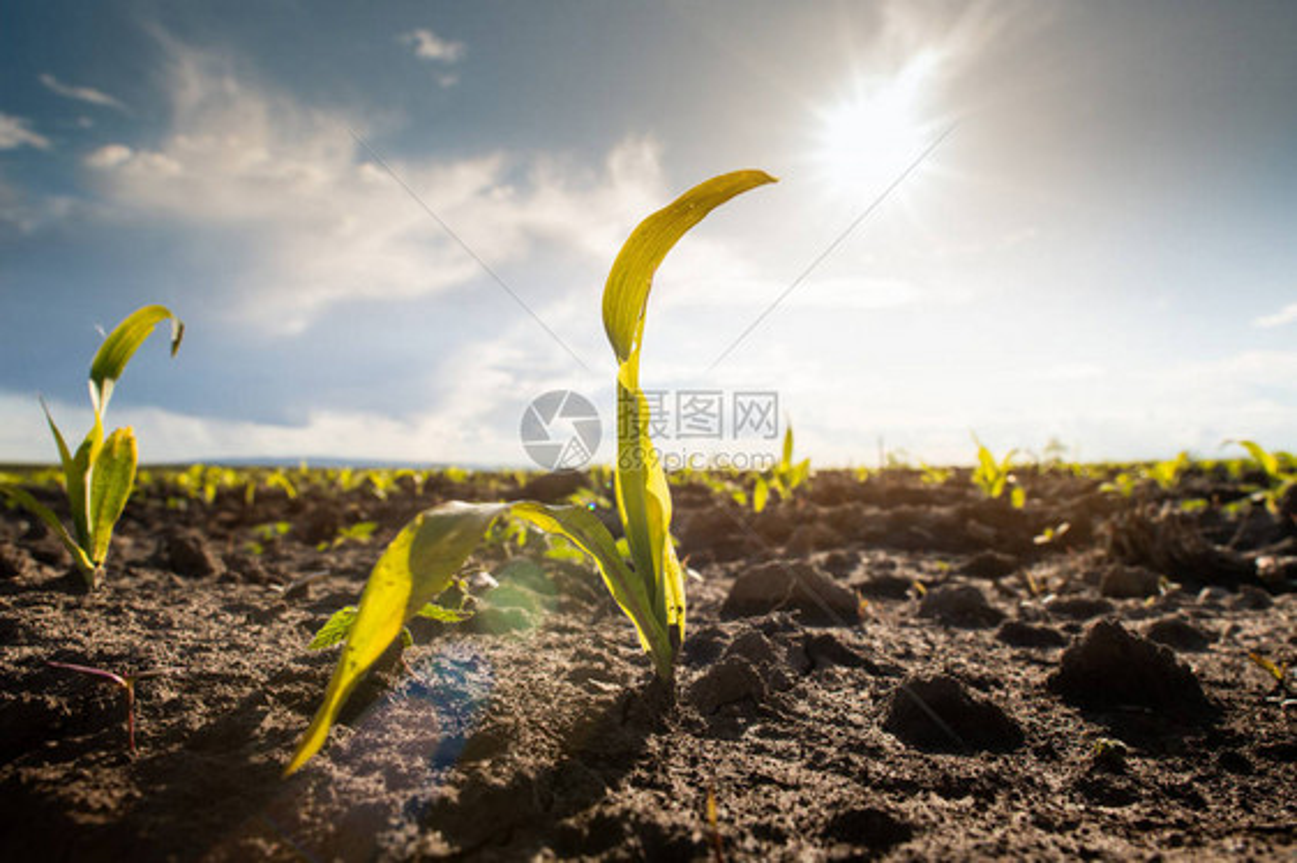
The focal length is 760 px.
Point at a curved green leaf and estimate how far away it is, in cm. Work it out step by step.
Position in the image: (635, 407)
Edges: (663, 208), (672, 647)
Apparent size = √((672 − 663)² + (647 − 208)²) = 439 px
True size ≈ 11.2 cm
Depth = focal length × true size ÷ apparent size = 760 × 11.2 ÷ 439 = 19.4 cm
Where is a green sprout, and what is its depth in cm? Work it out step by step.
Position in the image: (580, 527)
Edges: (294, 771), (774, 181)
Apparent size = √((774 − 294)² + (771 − 181)²) = 761 px
True size ≈ 18.7 cm
Depth = focal length × true size ÷ apparent size = 760 × 18.7 ÷ 761 = 18.7 cm
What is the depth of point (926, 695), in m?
0.214
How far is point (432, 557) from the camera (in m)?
0.138
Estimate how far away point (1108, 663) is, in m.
0.240
